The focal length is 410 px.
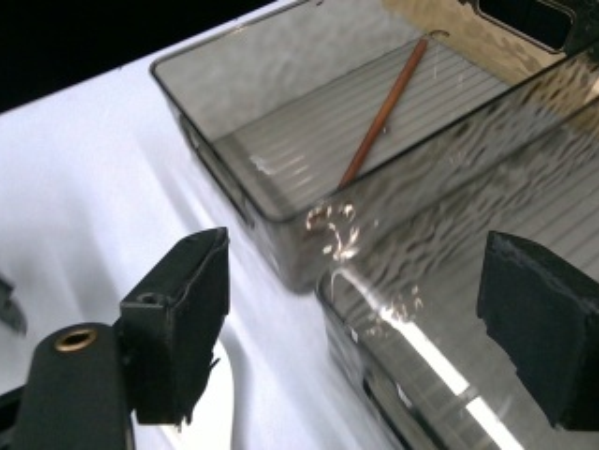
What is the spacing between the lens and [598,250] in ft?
0.76

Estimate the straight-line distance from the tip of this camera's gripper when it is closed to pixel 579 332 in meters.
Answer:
0.06

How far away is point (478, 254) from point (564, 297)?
18.0 cm

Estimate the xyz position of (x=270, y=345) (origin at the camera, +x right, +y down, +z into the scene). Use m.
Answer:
(-0.016, 0.066, 0.223)

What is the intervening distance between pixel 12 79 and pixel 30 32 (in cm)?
5.0

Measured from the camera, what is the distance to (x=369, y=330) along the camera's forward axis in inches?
8.70

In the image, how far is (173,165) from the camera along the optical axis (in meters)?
0.31

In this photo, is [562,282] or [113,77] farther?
[113,77]

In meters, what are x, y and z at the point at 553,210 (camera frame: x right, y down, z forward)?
(0.160, -0.009, 0.249)

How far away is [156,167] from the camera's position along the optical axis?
1.024ft

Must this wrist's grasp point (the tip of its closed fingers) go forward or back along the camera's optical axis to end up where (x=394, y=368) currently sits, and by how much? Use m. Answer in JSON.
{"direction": "forward", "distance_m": 0.096}

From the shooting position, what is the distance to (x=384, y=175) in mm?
191

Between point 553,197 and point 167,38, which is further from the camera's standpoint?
point 167,38

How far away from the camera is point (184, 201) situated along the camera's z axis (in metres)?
0.29

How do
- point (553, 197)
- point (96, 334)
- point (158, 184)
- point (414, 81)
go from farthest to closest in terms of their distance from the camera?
point (414, 81) → point (158, 184) → point (553, 197) → point (96, 334)

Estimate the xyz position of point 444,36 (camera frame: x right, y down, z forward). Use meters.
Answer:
(0.131, -0.170, 0.361)

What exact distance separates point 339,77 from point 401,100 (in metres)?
0.06

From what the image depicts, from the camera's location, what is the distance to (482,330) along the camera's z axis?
0.699 feet

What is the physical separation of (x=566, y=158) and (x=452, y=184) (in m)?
0.07

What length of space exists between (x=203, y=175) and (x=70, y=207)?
3.85 inches

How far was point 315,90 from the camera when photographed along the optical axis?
0.34 m

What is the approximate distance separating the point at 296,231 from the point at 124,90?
0.28 m

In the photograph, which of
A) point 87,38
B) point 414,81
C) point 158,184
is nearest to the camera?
point 158,184

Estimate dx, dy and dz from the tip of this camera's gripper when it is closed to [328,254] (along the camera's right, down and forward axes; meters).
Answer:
(0.003, 0.009, 0.104)

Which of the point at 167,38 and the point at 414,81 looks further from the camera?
the point at 167,38

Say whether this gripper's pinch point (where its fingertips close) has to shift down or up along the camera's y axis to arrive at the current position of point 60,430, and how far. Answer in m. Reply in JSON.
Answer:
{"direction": "down", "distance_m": 0.018}

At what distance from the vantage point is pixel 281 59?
1.001ft
